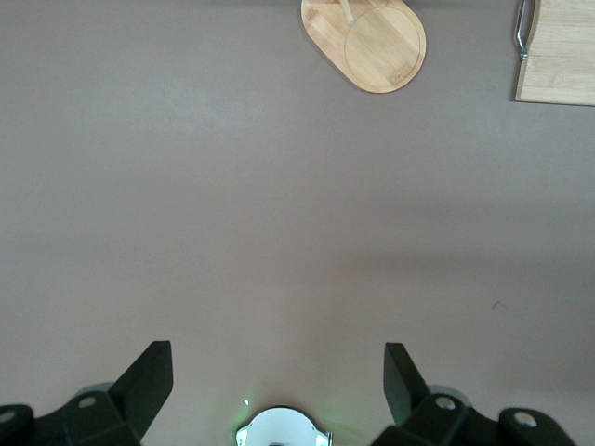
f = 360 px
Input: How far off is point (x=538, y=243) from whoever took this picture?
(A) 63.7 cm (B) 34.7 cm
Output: A
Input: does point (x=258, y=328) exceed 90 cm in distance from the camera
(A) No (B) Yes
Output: A
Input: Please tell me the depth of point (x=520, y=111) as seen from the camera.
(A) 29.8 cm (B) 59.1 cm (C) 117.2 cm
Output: B
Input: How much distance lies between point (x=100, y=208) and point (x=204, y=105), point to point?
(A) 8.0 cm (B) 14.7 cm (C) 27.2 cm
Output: C
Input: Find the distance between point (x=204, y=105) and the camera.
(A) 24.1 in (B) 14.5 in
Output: A
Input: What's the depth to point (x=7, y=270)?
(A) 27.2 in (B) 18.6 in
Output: A
